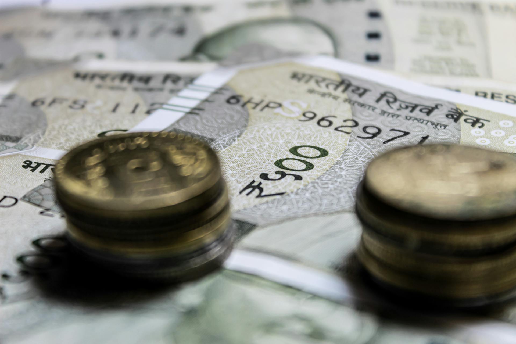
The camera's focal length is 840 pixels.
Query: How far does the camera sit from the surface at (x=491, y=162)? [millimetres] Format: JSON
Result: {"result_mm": 121}
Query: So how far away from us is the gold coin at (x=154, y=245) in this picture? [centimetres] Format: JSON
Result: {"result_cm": 12.1}
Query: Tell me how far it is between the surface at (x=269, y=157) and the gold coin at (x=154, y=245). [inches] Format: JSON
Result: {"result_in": 1.8}
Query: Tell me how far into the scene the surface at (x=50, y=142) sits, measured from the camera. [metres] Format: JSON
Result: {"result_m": 0.172}
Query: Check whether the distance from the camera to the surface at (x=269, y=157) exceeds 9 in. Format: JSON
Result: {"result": false}
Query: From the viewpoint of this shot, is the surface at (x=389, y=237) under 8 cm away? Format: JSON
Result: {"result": false}
